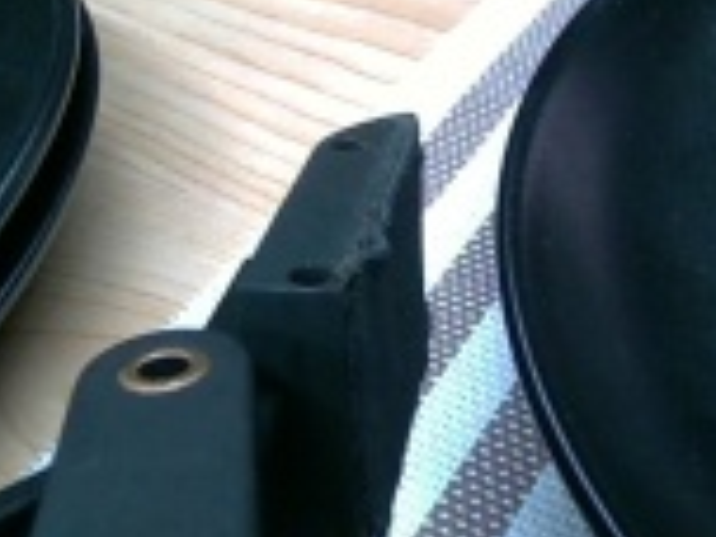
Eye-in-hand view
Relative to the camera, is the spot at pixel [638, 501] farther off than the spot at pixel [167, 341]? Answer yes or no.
Yes.
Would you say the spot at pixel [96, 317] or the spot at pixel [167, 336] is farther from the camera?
spot at pixel [96, 317]
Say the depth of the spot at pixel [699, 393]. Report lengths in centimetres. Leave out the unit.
14.1
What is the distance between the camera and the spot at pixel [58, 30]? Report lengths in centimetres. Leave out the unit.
18.8
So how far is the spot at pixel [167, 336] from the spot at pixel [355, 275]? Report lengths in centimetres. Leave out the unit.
1.4
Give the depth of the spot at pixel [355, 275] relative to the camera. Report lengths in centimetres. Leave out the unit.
7.8
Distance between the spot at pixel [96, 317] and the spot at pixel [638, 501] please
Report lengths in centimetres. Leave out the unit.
10.8
